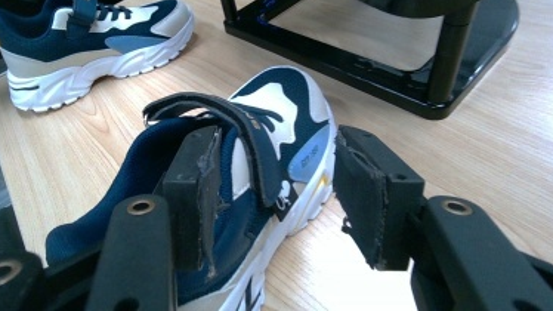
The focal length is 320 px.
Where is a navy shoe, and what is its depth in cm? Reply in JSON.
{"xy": [86, 40], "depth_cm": 33.3}
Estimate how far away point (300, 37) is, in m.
0.335
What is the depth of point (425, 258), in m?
0.067
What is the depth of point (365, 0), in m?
0.206
